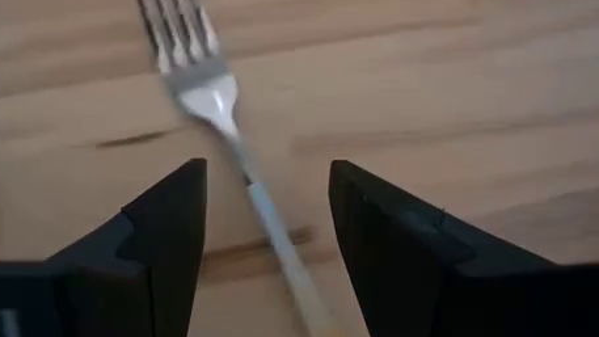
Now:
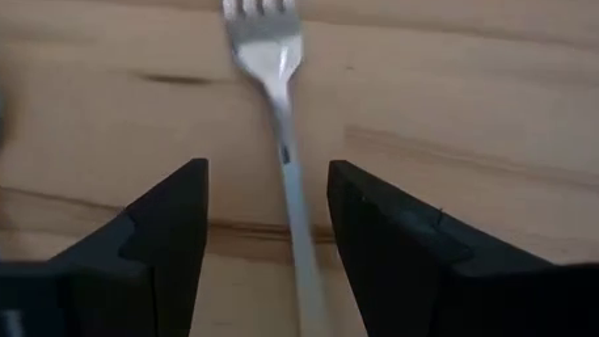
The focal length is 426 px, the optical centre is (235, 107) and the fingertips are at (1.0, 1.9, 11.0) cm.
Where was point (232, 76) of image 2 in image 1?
[182, 123]
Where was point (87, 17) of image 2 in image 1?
[38, 106]
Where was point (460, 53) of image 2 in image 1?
[363, 53]
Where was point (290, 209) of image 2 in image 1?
[266, 222]
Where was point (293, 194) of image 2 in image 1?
[265, 209]
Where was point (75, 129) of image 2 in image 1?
[50, 211]
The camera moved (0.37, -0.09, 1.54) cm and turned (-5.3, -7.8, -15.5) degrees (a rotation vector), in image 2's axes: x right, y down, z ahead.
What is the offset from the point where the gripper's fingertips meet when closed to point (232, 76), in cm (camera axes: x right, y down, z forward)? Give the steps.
In image 1: (182, 123)
Lens distortion: small
Without the rotation = (182, 123) rotated by (5.3, 7.8, 15.5) degrees = (243, 77)
Disparity in x = 243 - 232 = 11 px
Pixels from centre = 243 - 235 = 8 px
Depth = (focal length * move right - pixels from centre * move ahead) / disparity = (426 * 0.37 - 8 * 1.54) / 11 = (157.62 - 12.32) / 11 = 145.3 / 11 = 13.2 cm
Right of the camera = (x - centre x) * depth / focal length = (232 - 235) * 13.2 / 426 = -0.1 cm
Down from the camera = (y - centre y) * depth / focal length = (76 - 107) * 13.2 / 426 = -1.0 cm
Offset = (right, down, depth) - fingertips = (-0.1, -1.0, 13.2) - (1.0, 1.9, 11.0) = (-1.1, -2.9, 2.2) cm
Would the fingertips close on that exact spot? no
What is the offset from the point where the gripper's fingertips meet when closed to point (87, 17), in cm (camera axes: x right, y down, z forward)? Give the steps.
In image 1: (38, 106)
Lens distortion: small
Without the rotation = (38, 106) rotated by (5.3, 7.8, 15.5) degrees = (115, 25)
Disparity in x = 115 - 87 = 28 px
Pixels from centre = 115 - 235 = -120 px
Depth = (focal length * move right - pixels from centre * move ahead) / disparity = (426 * 0.37 - (-120) * 1.54) / 28 = (157.62 - (-184.8)) / 28 = 342.42 / 28 = 12.2 cm
Right of the camera = (x - centre x) * depth / focal length = (87 - 235) * 12.2 / 426 = -4.2 cm
Down from the camera = (y - centre y) * depth / focal length = (17 - 107) * 12.2 / 426 = -2.6 cm
Offset = (right, down, depth) - fingertips = (-4.2, -2.6, 12.2) - (1.0, 1.9, 11.0) = (-5.2, -4.5, 1.2) cm
Would the fingertips close on that exact spot? no
